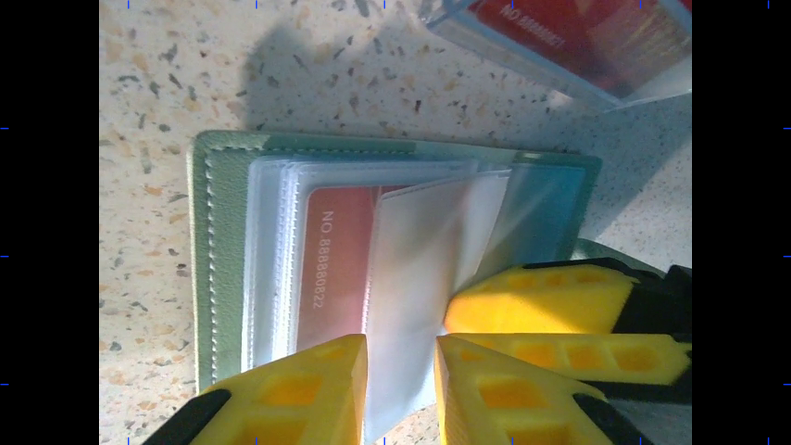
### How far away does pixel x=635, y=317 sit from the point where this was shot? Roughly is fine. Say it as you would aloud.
twelve centimetres

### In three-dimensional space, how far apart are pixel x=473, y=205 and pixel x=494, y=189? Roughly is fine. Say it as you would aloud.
one centimetre

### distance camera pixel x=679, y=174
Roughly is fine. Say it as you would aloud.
twenty-three centimetres

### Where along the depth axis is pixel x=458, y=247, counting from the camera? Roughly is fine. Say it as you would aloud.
thirteen centimetres

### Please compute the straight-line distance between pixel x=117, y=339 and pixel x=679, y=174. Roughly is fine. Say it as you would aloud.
twenty-nine centimetres

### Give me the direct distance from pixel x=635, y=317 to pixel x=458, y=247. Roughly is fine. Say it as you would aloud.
six centimetres

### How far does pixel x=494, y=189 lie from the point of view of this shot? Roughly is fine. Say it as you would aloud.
thirteen centimetres

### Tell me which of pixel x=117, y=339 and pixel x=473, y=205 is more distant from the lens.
pixel x=473, y=205

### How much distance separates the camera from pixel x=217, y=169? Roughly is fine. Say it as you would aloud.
seven centimetres

